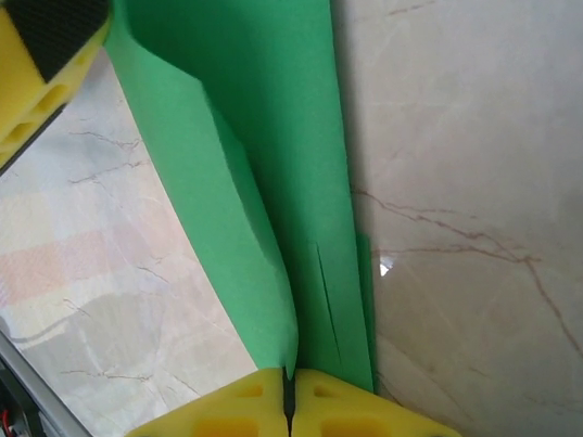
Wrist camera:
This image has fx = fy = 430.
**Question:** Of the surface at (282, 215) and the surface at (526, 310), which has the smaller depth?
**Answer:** surface at (526, 310)

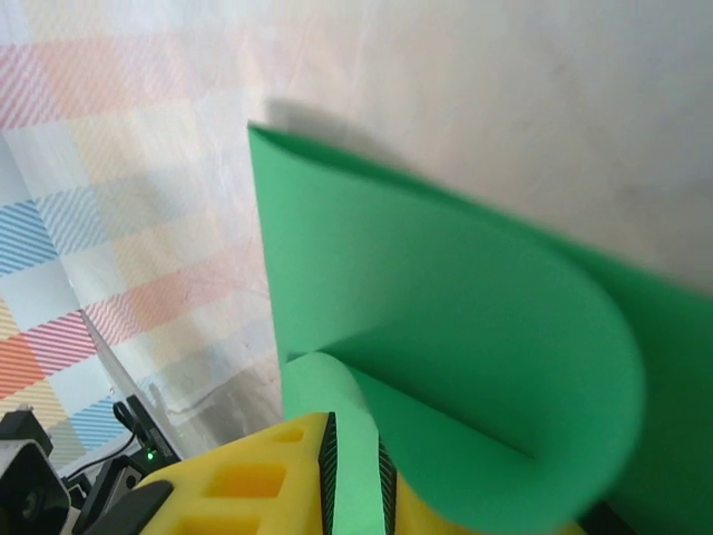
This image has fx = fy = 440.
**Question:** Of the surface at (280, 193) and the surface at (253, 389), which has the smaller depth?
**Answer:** surface at (280, 193)

